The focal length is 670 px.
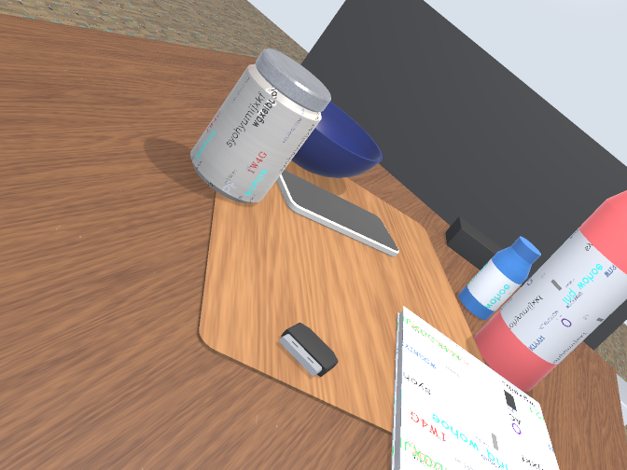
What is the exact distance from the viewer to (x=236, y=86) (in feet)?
1.786

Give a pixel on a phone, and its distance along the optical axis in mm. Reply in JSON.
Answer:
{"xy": [335, 213], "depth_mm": 671}

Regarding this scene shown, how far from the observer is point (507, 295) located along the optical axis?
71.4 centimetres

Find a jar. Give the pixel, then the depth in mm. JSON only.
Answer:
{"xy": [259, 127], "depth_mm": 530}

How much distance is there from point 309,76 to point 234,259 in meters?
0.174

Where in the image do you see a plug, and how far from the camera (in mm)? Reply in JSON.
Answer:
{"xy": [309, 350], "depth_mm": 439}

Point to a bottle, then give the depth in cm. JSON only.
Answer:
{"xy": [499, 278], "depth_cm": 70.5}

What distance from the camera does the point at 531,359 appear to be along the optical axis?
0.619 meters

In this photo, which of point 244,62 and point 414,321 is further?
point 244,62

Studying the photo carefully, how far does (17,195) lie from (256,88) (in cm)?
20.1

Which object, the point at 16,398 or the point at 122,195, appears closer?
the point at 16,398

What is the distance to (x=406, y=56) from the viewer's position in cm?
114.0

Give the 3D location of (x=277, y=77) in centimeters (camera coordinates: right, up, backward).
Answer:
(-2.8, 12.1, -51.9)

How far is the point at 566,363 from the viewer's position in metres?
0.792

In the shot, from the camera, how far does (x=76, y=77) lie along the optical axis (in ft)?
1.882

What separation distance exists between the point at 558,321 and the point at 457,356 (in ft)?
0.348

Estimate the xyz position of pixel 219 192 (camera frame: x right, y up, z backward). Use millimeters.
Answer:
(-77, 35, -560)

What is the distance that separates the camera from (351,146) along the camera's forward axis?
81.1 centimetres

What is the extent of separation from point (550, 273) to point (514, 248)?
0.096m

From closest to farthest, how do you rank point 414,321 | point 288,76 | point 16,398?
point 16,398
point 288,76
point 414,321

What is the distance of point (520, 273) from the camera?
700 millimetres
